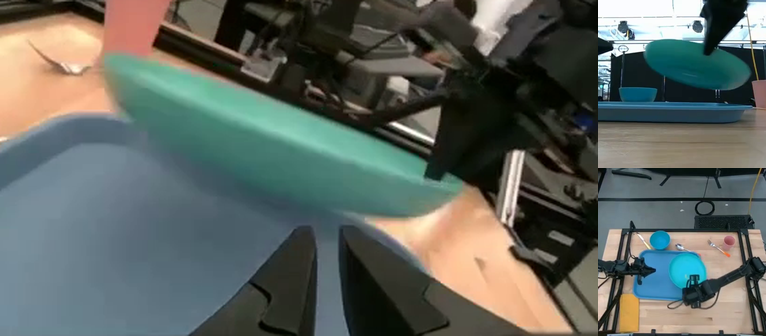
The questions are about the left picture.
Query: Which of the tray seen at (49, 226) and the point at (464, 249) is at the greater distance from the camera? Answer in a sentence.
Result: Between the point at (464, 249) and the tray seen at (49, 226), the one that lies farther from the camera is the point at (464, 249).
Query: Is the point at (371, 272) more in the foreground than the point at (379, 41)? (Y/N)
Result: Y.
Query: How much distance separates the camera from the point at (91, 14)? Answer in a sentence.
Result: Along the camera's viewing axis, the point at (91, 14) is 26.4 inches out.
Query: What is the distance between the camera and the point at (2, 66)? Tell me briefly.
Result: The point at (2, 66) sits 17.2 inches from the camera.
